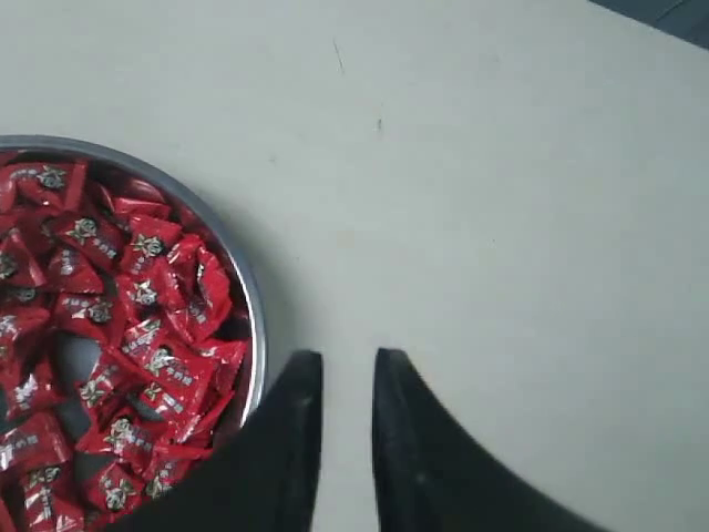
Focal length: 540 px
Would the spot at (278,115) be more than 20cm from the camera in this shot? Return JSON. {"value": true}
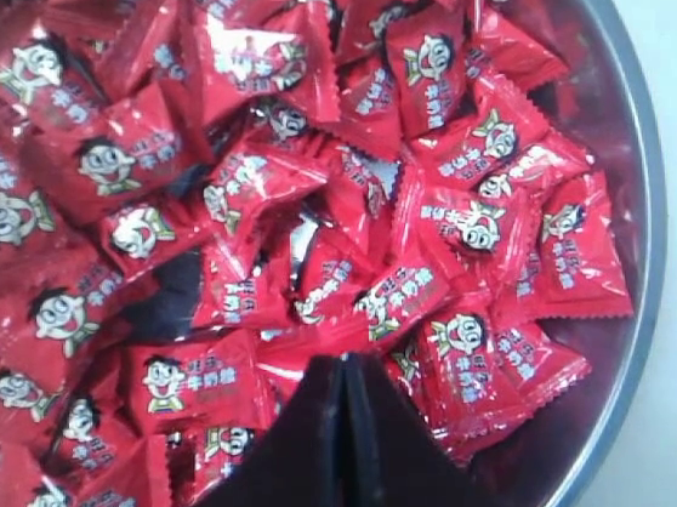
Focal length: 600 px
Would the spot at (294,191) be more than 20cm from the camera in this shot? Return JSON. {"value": false}
